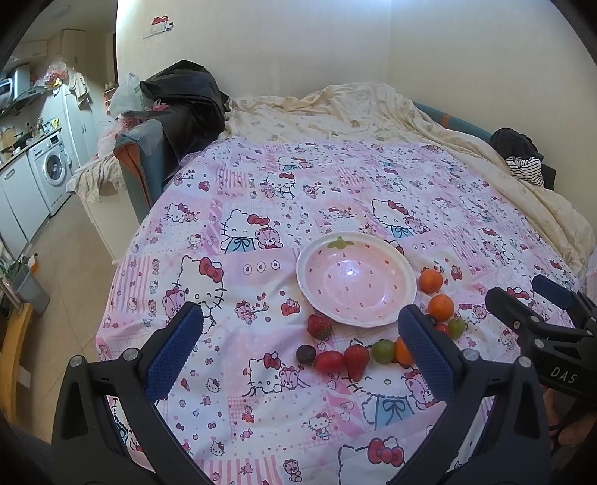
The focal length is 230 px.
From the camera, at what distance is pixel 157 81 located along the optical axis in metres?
0.795

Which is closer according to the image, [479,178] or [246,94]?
[479,178]

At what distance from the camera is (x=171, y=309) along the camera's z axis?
287mm

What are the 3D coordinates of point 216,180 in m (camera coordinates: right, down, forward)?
(-0.198, -0.140, 0.508)

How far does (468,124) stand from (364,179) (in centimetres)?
89.6

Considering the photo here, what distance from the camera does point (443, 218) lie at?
0.484 meters

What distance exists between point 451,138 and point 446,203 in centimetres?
62.5

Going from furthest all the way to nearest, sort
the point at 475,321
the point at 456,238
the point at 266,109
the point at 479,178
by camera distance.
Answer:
1. the point at 266,109
2. the point at 479,178
3. the point at 456,238
4. the point at 475,321

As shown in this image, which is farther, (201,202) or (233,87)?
(233,87)

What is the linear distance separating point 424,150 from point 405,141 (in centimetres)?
12.2

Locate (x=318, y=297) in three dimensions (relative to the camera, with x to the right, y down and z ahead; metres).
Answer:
(0.027, 0.086, 0.337)

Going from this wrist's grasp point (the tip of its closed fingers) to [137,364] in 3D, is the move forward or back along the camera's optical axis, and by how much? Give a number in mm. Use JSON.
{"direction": "back", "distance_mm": 74}

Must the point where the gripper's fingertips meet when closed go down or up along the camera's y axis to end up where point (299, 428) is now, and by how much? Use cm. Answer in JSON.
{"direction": "down", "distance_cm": 16.2}

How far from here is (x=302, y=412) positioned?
20.2cm

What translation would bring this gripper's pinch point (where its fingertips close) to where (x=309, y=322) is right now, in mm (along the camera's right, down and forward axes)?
(13, 73, 156)

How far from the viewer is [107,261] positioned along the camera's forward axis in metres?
0.774

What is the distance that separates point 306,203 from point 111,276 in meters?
0.965

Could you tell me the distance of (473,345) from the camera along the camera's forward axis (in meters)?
0.247

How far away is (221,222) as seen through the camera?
1.409ft

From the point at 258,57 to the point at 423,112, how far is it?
1.145 meters

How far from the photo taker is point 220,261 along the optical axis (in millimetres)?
353

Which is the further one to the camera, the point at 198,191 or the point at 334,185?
the point at 334,185

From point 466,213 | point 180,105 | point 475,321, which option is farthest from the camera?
point 180,105

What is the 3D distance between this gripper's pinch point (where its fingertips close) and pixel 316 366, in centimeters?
16.2

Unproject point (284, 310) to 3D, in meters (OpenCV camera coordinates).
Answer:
(-0.022, 0.099, 0.311)

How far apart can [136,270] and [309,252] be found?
299 millimetres

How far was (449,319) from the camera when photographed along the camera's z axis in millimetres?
290
